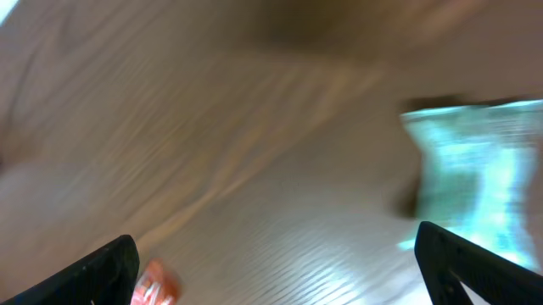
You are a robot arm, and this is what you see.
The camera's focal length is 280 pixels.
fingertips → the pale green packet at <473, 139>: 20.9 cm
